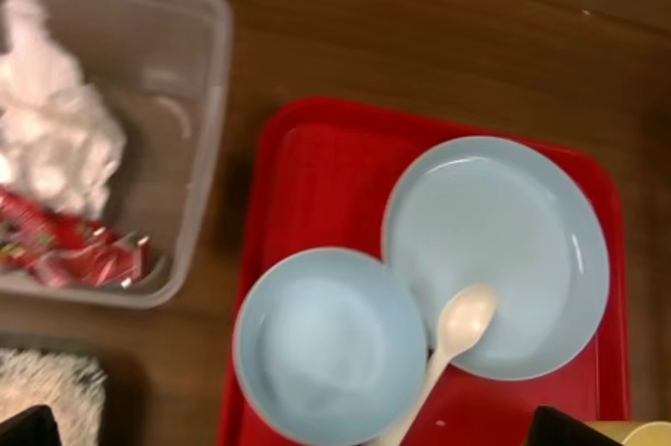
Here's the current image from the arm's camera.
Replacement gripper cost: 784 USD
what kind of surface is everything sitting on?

Everything is on a brown, wood-look surface.

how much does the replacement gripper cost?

784 USD

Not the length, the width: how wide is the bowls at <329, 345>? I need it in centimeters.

Roughly 12.2 cm.

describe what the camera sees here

A red tray holds two light blue dishes and a cream spoon, next to a clear plastic container with crumpled white material and a shiny red wrapper in it.

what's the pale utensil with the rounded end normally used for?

Scooping, stirring or eating food

